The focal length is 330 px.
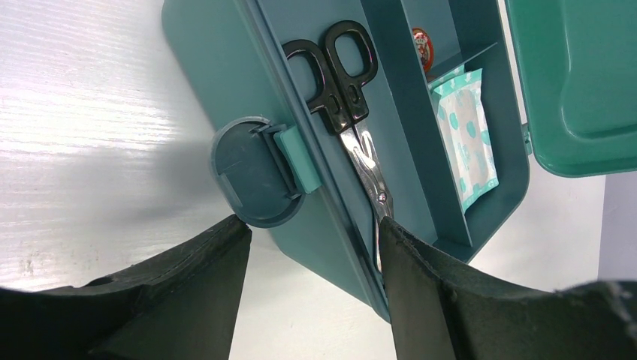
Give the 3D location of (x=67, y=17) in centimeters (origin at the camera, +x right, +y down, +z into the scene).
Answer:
(-14.3, -9.4, 18.1)

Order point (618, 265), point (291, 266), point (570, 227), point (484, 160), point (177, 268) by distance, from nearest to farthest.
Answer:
1. point (177, 268)
2. point (484, 160)
3. point (291, 266)
4. point (570, 227)
5. point (618, 265)

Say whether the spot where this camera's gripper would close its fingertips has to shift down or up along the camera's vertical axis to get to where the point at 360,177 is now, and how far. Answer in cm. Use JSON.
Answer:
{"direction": "up", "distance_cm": 2.0}

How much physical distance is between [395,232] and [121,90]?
18.6 cm

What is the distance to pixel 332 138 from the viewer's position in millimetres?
161

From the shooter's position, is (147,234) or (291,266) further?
(291,266)

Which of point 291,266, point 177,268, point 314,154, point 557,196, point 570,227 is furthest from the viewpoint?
point 570,227

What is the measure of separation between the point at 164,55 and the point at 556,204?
0.641 m

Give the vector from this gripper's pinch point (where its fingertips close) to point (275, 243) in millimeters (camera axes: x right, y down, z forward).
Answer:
(-34, 32, 115)

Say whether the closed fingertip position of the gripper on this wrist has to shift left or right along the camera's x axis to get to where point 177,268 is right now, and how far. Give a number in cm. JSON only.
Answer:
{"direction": "left", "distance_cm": 3.3}

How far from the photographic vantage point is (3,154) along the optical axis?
17.1cm

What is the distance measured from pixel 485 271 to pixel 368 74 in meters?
0.390

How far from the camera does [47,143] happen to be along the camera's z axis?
181 mm

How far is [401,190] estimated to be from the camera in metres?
0.190

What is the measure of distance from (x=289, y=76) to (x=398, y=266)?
0.253ft

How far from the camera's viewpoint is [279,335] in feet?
0.901

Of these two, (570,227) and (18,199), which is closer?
(18,199)

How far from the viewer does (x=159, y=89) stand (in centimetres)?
21.0

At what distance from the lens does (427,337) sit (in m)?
0.076

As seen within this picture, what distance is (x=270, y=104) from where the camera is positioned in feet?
0.434

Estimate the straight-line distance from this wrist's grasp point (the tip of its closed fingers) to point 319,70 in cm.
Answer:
7.0

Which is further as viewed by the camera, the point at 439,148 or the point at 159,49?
the point at 159,49

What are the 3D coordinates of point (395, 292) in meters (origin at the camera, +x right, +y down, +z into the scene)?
(0.025, 0.037, 0.110)

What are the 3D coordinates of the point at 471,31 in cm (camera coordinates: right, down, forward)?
(9.6, -9.9, 20.9)

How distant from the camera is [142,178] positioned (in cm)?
20.8

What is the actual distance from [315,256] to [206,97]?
0.388 ft

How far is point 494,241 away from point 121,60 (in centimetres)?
47.7
